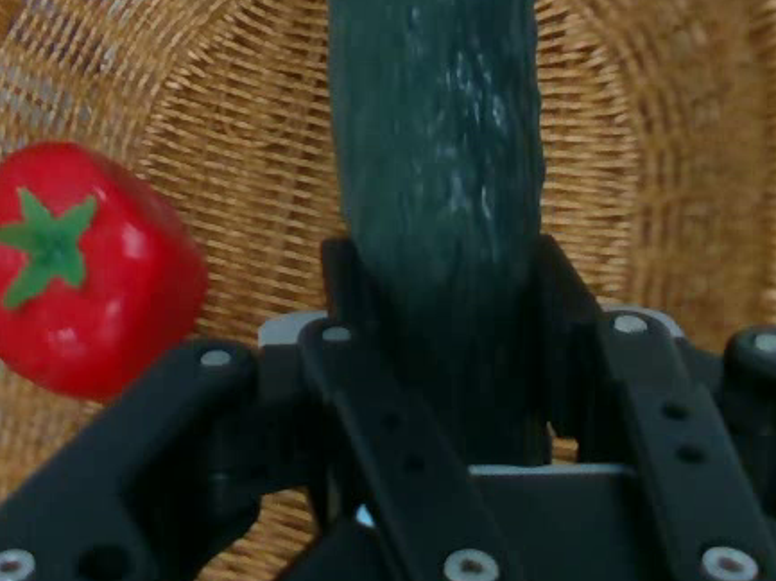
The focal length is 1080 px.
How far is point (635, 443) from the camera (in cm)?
11.3
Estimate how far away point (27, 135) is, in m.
0.38
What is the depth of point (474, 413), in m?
0.17
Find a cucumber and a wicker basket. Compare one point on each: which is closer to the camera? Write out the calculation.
Cucumber: pixel (434, 95), depth: about 16.6 cm
Wicker basket: pixel (135, 11), depth: about 38.9 cm
Depths: 16.6 < 38.9
Closer: cucumber
